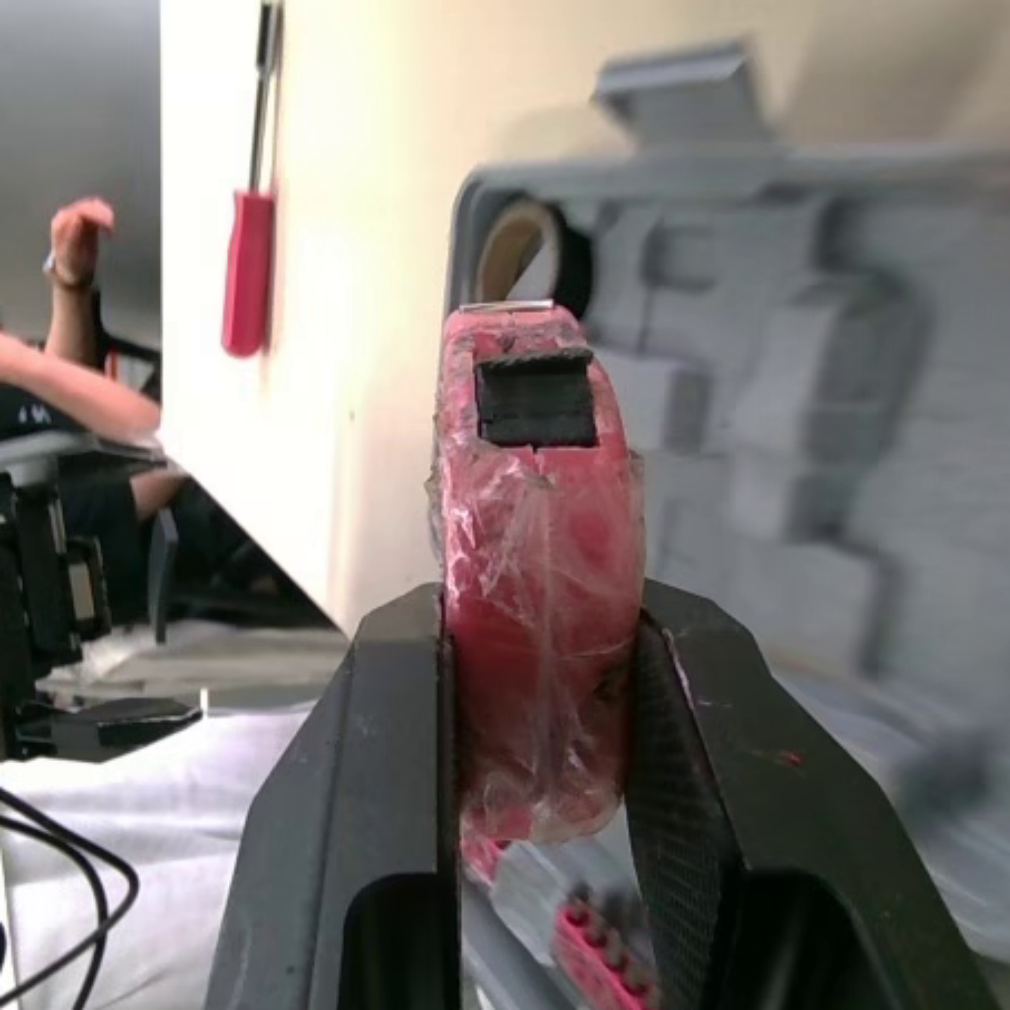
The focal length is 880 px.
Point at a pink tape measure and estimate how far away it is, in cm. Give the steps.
Pixel: (540, 558)
Opposite edges: (444, 584), (644, 567)
Apparent span = √((644 − 444)² + (584 − 567)²) = 201 px
True span ≈ 1.9 cm
Distance = focal length × true span / apparent span = 880 × 1.9 / 201 = 8.3 cm
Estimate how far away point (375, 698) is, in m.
0.071
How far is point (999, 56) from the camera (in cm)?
13.4
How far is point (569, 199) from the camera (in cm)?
22.3
